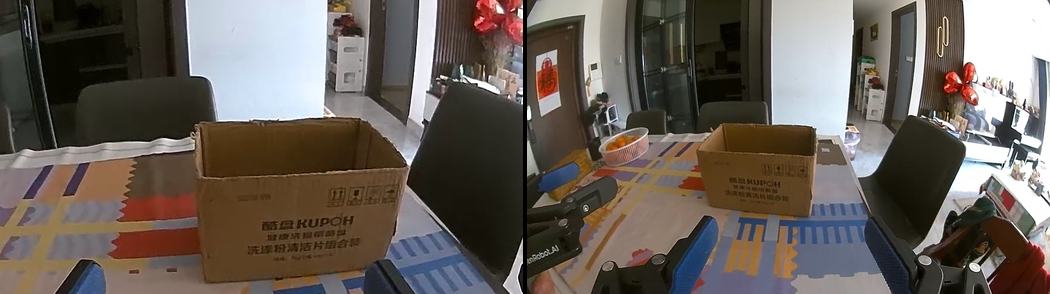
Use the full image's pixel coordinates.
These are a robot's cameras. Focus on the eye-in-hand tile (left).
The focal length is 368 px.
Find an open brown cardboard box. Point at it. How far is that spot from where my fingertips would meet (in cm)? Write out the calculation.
Where the fingertips would meet: at (233, 260), depth ≈ 13.1 cm
Open brown cardboard box: at (298, 201), depth ≈ 37.1 cm
Ahead = object depth - fingertip depth = 37.1 - 13.1 = 24.0 cm
Right of the fingertips ≈ 6.7 cm
Down from the fingertips ≈ 0.3 cm
Distance = sqrt(ahead^2 + right^2 + down^2) = sqrt(24.0^2 + 6.7^2 + 0.3^2) = 24.9 cm
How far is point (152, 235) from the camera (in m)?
0.51
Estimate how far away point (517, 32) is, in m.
1.88
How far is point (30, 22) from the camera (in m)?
1.41
